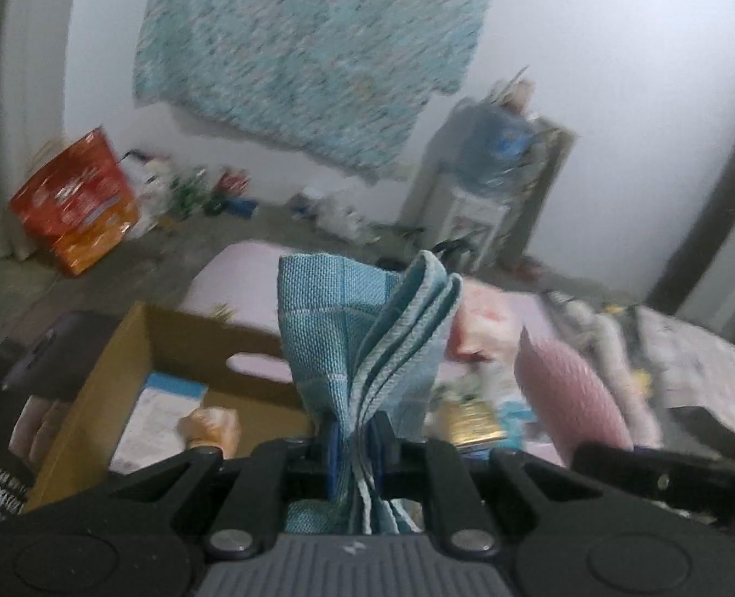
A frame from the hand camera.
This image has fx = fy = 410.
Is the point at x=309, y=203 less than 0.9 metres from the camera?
No
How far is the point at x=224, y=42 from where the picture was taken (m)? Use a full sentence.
Relative to the camera, the point at x=224, y=42 sits at a depth of 1.36 metres.
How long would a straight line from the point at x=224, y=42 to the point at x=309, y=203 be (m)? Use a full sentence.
In the real scene, the point at x=224, y=42 and the point at x=309, y=203 are separated by 0.82 metres, point to point.
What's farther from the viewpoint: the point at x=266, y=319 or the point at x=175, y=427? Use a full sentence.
Checking the point at x=266, y=319 against the point at x=175, y=427, the farther from the camera turns out to be the point at x=266, y=319.
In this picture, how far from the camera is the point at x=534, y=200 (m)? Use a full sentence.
The point at x=534, y=200 sits 1.71 metres from the camera.
